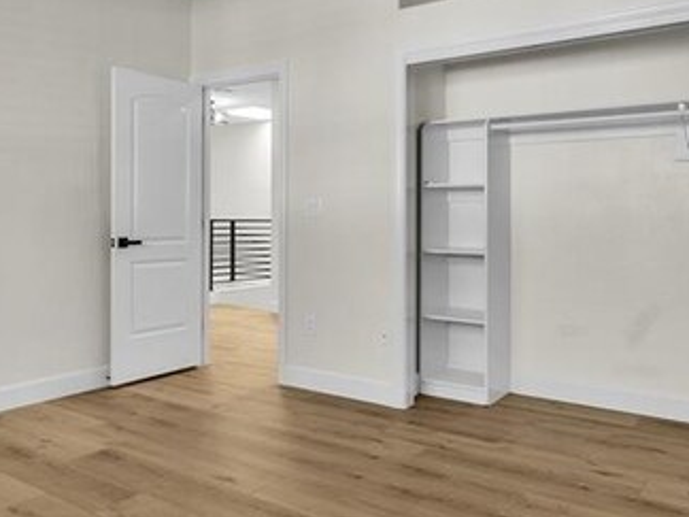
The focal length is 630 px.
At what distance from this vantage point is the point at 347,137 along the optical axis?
4.18 metres

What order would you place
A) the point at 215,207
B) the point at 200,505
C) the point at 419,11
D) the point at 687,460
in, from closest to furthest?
1. the point at 200,505
2. the point at 687,460
3. the point at 419,11
4. the point at 215,207

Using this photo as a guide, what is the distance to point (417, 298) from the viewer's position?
4.20 metres

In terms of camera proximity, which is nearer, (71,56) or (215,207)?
(71,56)

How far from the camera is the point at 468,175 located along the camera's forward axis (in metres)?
4.24

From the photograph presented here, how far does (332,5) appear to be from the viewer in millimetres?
4189

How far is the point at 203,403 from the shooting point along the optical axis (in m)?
4.02

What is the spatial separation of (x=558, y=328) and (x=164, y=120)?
308 centimetres

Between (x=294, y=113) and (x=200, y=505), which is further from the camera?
(x=294, y=113)

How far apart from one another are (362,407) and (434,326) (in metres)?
0.78

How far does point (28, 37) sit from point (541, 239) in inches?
138

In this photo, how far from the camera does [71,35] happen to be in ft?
13.4

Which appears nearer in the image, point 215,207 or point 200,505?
point 200,505

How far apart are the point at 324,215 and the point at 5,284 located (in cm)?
205

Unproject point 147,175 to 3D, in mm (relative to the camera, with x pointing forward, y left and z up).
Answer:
(4469, 1419, 600)

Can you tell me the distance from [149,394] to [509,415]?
2.29 metres

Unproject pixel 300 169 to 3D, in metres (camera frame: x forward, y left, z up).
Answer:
(4.39, 0.31, 0.63)

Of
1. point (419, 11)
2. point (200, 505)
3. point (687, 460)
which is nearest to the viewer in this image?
point (200, 505)

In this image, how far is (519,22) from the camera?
3.53 metres

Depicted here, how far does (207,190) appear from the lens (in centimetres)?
499

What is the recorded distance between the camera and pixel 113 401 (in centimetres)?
403

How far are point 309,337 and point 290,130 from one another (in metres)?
1.45

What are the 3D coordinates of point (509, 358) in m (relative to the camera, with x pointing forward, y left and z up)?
(4.29, -1.08, -0.66)
